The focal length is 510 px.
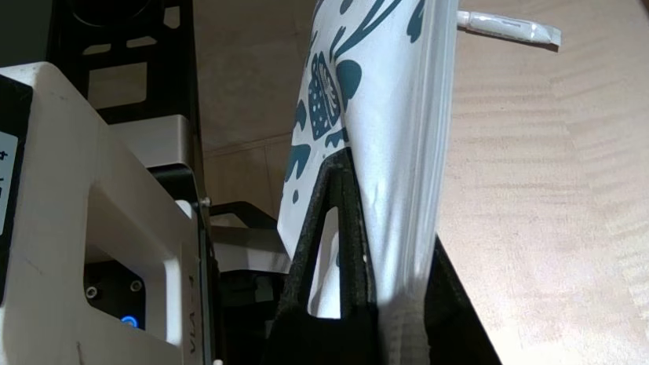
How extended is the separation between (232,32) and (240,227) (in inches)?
26.96

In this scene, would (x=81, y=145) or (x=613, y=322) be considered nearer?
(x=81, y=145)

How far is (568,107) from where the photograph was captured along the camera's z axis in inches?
12.64

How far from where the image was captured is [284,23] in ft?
4.453

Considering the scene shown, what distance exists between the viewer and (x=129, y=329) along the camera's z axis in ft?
0.877

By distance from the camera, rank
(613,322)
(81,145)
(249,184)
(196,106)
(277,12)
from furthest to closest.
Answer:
1. (277,12)
2. (249,184)
3. (196,106)
4. (613,322)
5. (81,145)

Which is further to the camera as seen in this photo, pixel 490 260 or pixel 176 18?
pixel 176 18

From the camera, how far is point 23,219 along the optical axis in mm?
186

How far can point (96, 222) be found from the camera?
0.291 metres

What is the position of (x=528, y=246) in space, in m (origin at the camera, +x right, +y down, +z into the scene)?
(0.115, 0.036, 0.287)

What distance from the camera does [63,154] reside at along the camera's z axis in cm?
22.2

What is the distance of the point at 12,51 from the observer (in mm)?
505

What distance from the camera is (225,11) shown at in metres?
1.415

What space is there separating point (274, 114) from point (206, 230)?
815 millimetres

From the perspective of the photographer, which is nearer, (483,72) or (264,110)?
(483,72)

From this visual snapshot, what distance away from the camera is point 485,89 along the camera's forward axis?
33.4 cm

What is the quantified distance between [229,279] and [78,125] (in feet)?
2.100

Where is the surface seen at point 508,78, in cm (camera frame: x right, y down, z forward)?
(12.1, -6.9, 33.5)

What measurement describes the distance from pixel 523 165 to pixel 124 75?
39.1 centimetres

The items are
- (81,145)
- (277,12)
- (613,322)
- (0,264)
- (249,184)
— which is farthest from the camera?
(277,12)

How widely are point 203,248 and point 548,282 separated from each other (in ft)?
0.916

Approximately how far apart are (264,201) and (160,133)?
2.288 ft

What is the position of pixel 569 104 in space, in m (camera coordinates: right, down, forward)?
(0.155, -0.049, 0.321)
